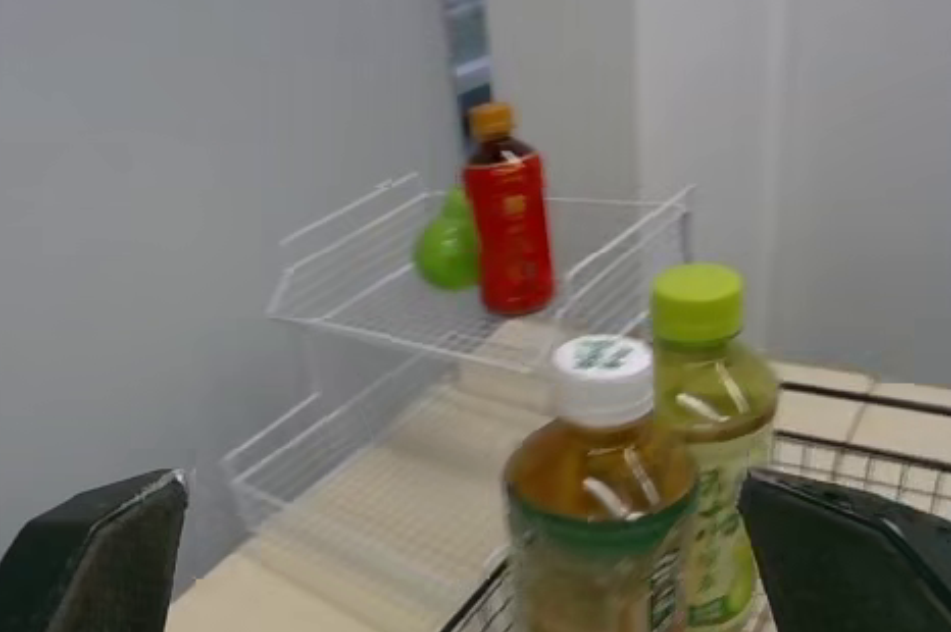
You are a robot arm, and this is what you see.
Compared with panning right, does panning the camera left carry less or more chance of the green cap seen at column 698, row 294 blocking the middle of the view?
Answer:
less
A person stands in front of the camera, facing it. Which of their hands, left or right, is nearer to the green cap seen at column 698, row 294?
Answer:
left
